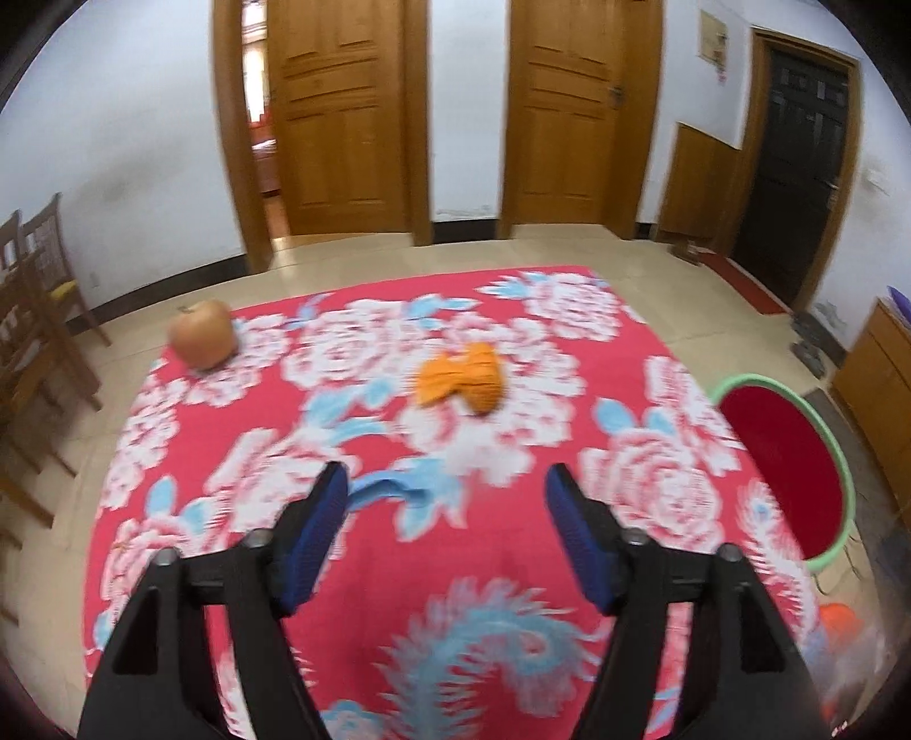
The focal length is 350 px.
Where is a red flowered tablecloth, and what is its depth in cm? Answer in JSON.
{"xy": [512, 570], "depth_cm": 17.1}
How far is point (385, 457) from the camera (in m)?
0.225
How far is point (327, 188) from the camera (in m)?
1.695
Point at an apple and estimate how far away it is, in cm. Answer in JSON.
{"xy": [204, 340], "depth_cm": 25.9}
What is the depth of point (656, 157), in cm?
157.3
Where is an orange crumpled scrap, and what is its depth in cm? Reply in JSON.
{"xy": [462, 379], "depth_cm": 25.3}
